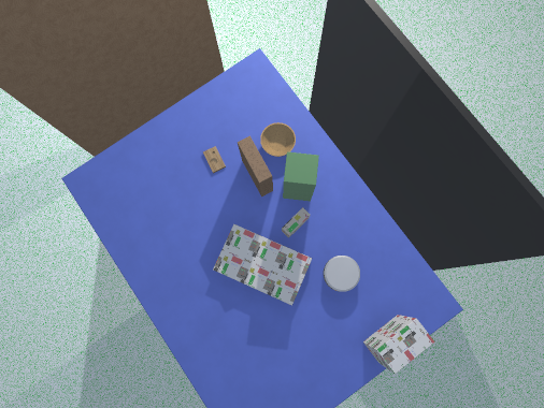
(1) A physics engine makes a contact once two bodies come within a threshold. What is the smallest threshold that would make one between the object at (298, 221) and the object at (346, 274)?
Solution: 10.7 cm
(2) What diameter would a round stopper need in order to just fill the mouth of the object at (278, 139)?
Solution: 8.2 cm
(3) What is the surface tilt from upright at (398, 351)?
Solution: 90°
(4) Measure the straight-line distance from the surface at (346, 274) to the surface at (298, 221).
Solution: 16.7 cm
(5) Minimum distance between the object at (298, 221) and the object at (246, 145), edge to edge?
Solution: 8.7 cm
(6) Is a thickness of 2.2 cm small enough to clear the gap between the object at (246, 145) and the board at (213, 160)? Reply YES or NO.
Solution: YES
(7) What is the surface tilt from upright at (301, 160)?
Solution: 90°
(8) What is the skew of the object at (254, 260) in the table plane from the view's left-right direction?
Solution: 24°
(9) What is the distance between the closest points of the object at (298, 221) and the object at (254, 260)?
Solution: 2.5 cm
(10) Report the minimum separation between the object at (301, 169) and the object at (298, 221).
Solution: 2.7 cm
